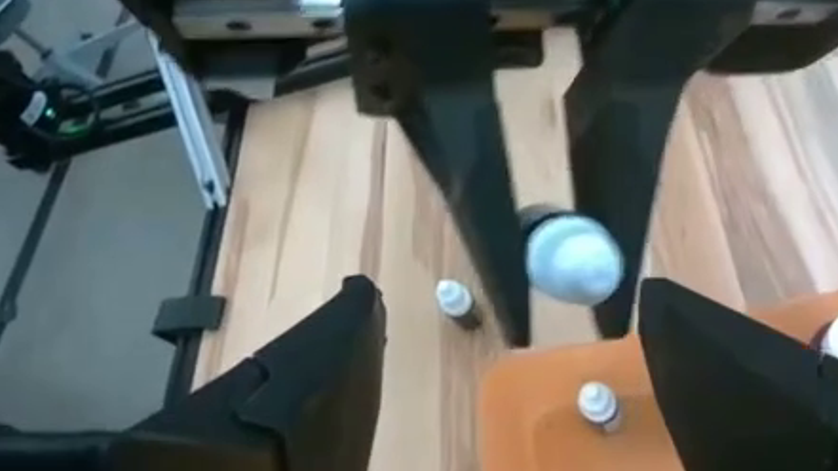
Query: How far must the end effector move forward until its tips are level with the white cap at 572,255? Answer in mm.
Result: 14 mm
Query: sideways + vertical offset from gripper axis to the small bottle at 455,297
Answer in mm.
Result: Left: 11 mm and down: 124 mm
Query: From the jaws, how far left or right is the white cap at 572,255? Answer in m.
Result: Right: 0.013 m
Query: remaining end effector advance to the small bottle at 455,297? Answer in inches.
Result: 8.5 in
